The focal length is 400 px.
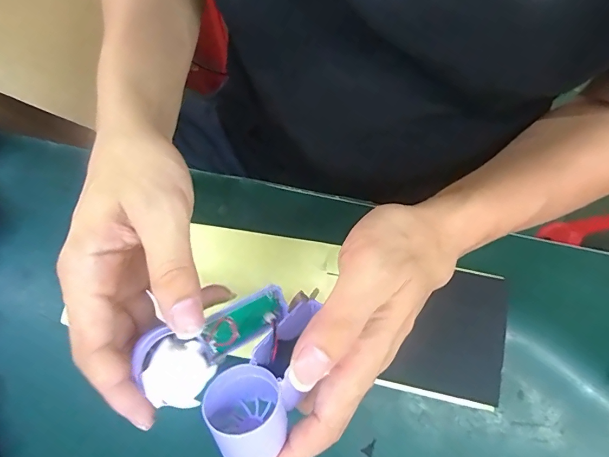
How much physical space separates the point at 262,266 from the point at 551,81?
24.8cm

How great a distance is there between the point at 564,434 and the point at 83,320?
1.193 ft

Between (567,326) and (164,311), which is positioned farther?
(567,326)

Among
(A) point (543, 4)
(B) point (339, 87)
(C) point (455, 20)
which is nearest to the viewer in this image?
(A) point (543, 4)

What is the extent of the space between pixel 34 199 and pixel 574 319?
1.644 ft

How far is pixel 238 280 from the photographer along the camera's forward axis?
0.35m

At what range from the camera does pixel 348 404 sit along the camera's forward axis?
0.21 metres

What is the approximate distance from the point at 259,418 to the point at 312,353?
0.06m

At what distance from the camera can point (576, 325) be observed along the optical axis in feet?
1.18

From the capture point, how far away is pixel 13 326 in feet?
1.10

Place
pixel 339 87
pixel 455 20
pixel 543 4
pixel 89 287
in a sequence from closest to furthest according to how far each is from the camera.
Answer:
pixel 89 287 → pixel 543 4 → pixel 455 20 → pixel 339 87

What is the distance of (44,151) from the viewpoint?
14.79 inches

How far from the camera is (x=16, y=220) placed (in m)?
0.37

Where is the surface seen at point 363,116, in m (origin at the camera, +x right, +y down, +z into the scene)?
(0.049, -0.097, 0.351)

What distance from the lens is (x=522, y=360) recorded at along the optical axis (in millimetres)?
351

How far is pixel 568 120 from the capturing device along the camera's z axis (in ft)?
1.05

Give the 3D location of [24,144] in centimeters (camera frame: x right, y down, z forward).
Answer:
(-28.2, -8.4, 37.5)

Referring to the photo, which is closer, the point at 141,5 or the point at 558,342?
the point at 141,5

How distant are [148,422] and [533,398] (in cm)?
30.4

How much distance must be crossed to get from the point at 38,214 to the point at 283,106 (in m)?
0.26

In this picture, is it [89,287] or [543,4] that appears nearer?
[89,287]

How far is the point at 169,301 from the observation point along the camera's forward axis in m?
0.19

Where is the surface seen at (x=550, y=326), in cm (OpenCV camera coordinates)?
(20.2, 8.1, 35.7)
